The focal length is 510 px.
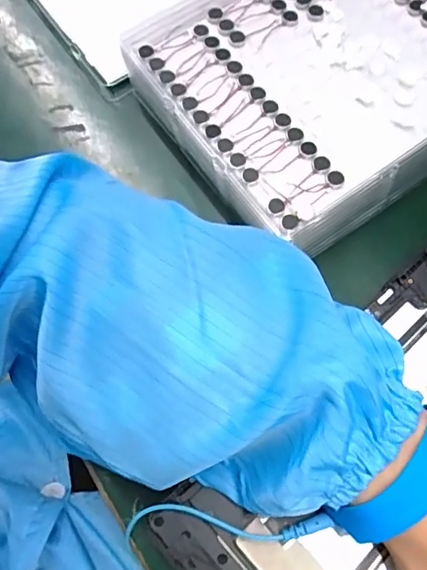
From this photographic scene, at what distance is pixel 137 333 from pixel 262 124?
0.150 metres

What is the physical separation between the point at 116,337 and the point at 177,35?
20.6cm

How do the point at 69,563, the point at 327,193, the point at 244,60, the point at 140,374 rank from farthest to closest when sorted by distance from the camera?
the point at 69,563, the point at 244,60, the point at 327,193, the point at 140,374

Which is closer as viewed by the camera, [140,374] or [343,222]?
[140,374]

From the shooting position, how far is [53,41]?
14.66 inches

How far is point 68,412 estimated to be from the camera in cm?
22.2

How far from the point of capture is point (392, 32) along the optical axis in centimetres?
30.9

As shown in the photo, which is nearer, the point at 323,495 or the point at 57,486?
the point at 323,495

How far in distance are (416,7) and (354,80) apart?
0.069m

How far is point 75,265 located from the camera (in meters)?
0.208

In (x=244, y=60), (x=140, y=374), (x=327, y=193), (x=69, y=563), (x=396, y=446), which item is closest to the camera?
(x=396, y=446)

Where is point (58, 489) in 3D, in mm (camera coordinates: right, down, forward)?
(-123, 163, 402)

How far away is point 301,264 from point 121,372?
91mm

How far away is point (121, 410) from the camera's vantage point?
213 millimetres

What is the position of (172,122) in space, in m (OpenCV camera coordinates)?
(-0.023, -0.092, 0.300)

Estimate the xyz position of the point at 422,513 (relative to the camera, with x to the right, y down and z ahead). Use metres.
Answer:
(0.081, 0.088, 0.184)

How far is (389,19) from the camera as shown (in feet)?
1.033

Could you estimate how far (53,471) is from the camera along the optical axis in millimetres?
419

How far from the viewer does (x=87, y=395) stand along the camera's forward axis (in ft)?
0.716

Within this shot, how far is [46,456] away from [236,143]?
0.305 metres

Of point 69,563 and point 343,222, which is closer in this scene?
point 343,222

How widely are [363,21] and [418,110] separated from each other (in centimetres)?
7.4

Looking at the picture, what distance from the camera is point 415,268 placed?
10.70 inches
